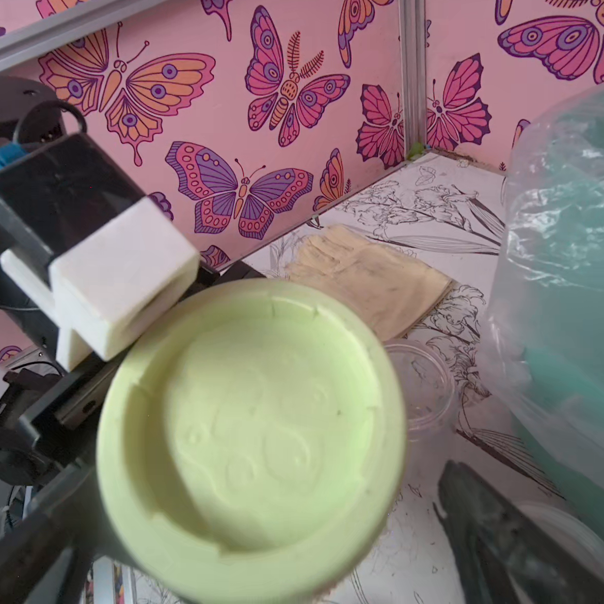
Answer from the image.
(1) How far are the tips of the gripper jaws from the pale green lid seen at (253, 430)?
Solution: 2.3 cm
